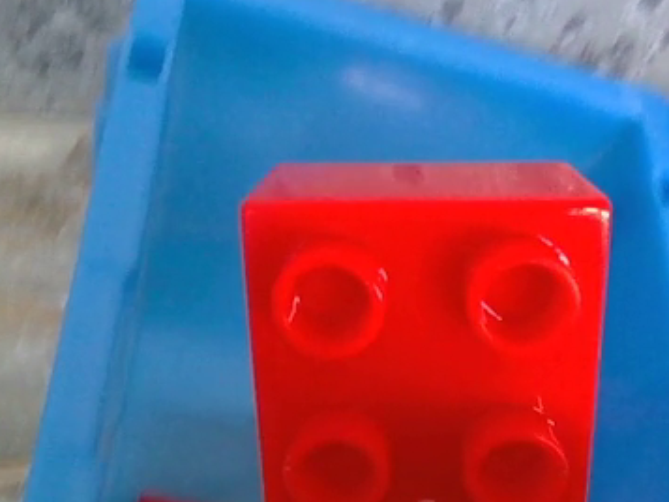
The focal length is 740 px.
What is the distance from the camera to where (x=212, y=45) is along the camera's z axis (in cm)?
19.3

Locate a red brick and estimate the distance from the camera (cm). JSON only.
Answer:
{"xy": [428, 396], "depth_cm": 6.3}

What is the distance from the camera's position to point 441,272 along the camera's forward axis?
0.060m

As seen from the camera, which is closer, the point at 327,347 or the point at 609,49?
the point at 327,347

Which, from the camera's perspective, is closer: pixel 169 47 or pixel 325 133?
pixel 169 47

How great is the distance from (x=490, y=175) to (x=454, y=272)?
1.3 centimetres

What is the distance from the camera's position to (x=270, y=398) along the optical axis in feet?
0.214

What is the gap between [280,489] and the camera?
67 millimetres

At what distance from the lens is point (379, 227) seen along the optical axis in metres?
0.060

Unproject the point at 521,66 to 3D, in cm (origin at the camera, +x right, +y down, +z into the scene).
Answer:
(5.3, -5.2, 20.4)

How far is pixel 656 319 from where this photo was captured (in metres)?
0.188

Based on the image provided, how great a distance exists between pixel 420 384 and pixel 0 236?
22.7cm

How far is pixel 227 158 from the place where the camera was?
0.758 ft

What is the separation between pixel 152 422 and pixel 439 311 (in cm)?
19.4

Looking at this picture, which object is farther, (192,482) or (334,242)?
(192,482)

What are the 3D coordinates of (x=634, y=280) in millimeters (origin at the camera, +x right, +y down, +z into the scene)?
(85, 8, 200)

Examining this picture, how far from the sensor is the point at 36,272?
0.254m

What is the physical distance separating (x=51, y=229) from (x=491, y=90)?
0.515ft
